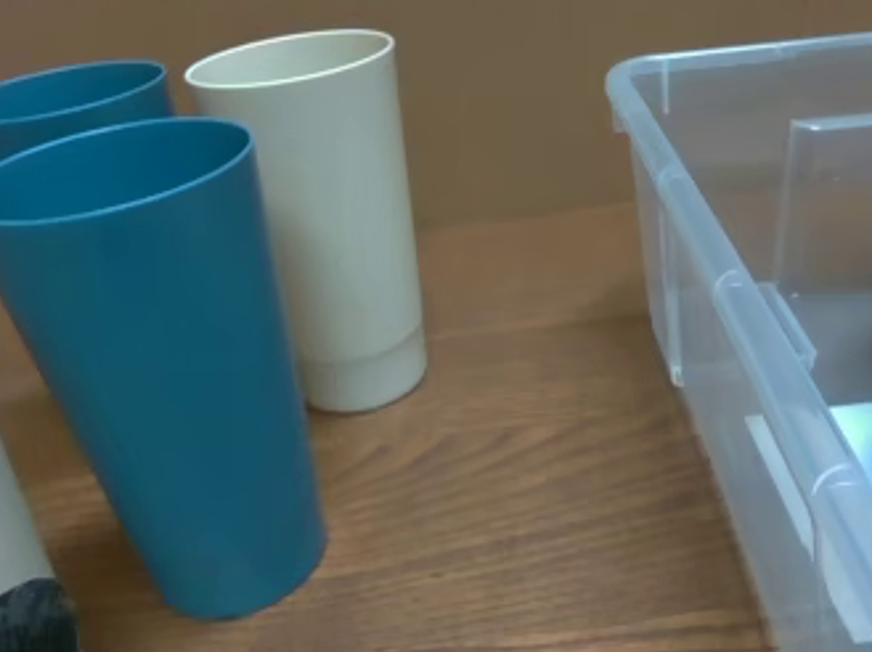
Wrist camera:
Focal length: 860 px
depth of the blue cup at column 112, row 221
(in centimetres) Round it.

23

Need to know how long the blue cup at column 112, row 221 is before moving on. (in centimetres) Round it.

18

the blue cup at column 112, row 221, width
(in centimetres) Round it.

7

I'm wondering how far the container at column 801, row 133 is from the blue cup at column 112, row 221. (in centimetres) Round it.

33

